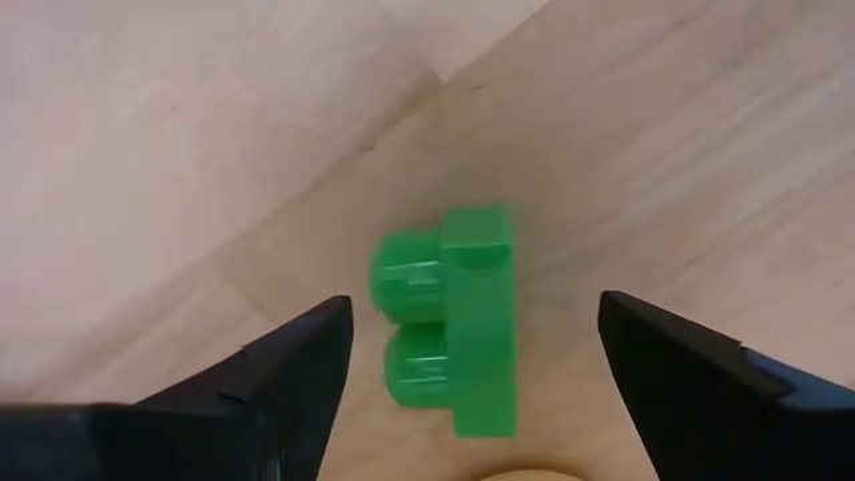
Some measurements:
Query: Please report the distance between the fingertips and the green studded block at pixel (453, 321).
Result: Close to 0.5 centimeters.
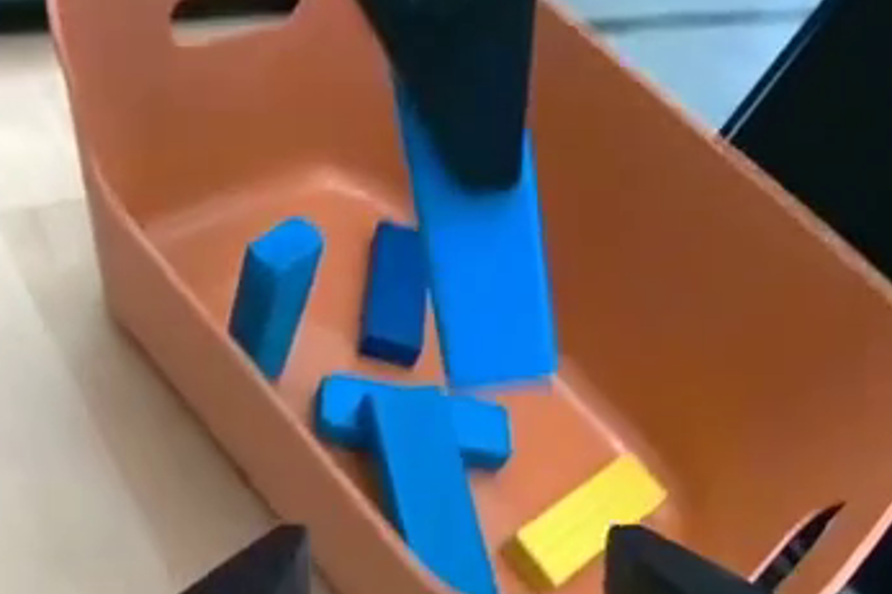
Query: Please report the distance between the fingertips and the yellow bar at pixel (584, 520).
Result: Close to 21.9 centimeters.
